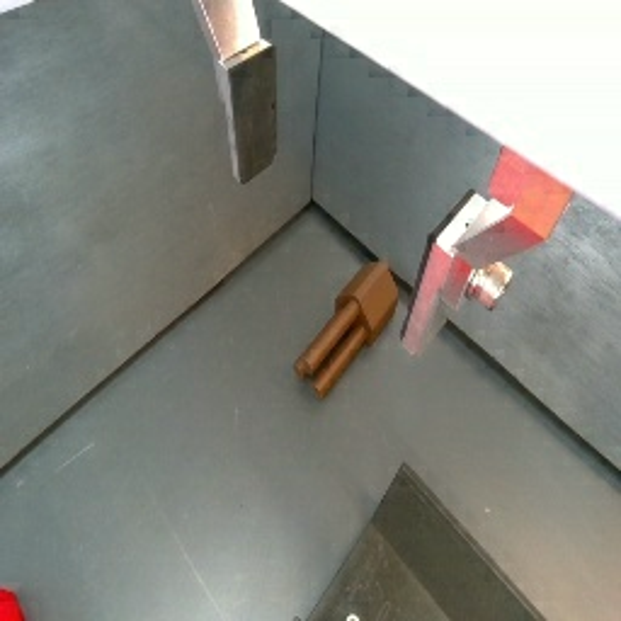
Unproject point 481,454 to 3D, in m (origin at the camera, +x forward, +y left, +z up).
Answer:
(0.290, -0.137, -0.082)

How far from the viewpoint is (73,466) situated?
11.22 inches

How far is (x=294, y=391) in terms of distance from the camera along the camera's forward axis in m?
0.32

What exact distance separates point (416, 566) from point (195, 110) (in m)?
0.33

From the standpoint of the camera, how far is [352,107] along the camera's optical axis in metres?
0.39

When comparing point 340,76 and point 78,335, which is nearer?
point 78,335

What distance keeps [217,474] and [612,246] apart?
32.0 centimetres

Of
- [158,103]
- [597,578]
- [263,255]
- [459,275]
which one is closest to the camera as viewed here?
[459,275]

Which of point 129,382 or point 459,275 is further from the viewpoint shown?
point 129,382

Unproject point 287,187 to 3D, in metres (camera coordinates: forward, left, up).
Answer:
(0.392, 0.016, 0.097)

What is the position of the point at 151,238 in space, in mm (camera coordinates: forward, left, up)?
(324, 130, 48)

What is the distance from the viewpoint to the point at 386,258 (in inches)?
14.33

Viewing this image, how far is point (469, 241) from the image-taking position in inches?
3.95

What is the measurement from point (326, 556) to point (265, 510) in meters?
0.05

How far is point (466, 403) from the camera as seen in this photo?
0.31 metres

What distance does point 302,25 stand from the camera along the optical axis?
0.39 meters

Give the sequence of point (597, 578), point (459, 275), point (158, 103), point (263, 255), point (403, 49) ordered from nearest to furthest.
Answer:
point (403, 49) < point (459, 275) < point (597, 578) < point (158, 103) < point (263, 255)

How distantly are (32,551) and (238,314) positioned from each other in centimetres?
19.9

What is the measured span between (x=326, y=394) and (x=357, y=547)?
92mm

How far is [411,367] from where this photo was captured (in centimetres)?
32.5

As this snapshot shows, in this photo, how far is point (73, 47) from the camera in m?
0.29

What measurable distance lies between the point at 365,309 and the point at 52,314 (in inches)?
9.66

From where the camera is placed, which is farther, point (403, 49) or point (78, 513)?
point (78, 513)
